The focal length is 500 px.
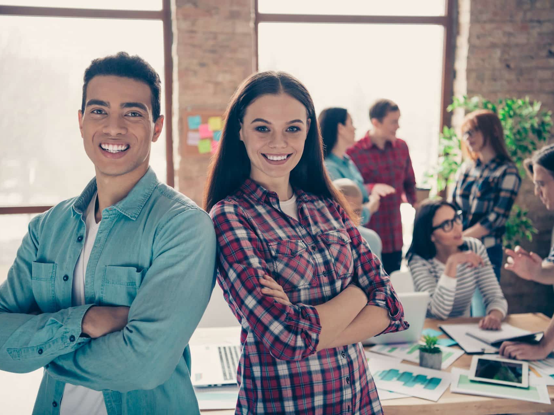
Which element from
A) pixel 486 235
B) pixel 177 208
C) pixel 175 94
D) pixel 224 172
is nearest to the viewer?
pixel 177 208

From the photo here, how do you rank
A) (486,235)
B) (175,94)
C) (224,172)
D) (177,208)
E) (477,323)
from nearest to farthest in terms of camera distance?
(177,208) → (224,172) → (477,323) → (486,235) → (175,94)

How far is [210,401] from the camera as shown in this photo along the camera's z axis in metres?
1.57

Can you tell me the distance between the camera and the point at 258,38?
14.2 feet

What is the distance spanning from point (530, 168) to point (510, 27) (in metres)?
2.13

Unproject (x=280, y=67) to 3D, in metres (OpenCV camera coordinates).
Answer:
(0.03, -1.25, 4.44)

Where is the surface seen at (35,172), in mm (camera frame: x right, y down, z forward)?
(-1993, -288, 4105)

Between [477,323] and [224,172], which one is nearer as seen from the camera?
[224,172]

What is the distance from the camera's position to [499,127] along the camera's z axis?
3431mm

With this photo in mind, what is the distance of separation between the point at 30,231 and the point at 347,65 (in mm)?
3700

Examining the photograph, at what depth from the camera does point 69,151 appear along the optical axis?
414 cm

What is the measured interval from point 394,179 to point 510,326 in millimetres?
1784

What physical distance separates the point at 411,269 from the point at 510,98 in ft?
7.94

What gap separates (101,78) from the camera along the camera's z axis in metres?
1.28

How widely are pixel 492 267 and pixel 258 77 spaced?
2009mm

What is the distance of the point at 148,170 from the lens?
136 centimetres

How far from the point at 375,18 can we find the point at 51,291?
399cm

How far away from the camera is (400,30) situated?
4.54 m

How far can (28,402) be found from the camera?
124 inches

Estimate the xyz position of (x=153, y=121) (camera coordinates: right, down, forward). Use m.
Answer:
(-0.33, -0.23, 1.34)

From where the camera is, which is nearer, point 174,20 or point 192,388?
point 192,388

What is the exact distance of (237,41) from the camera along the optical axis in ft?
13.1

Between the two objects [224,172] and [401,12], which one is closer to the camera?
[224,172]
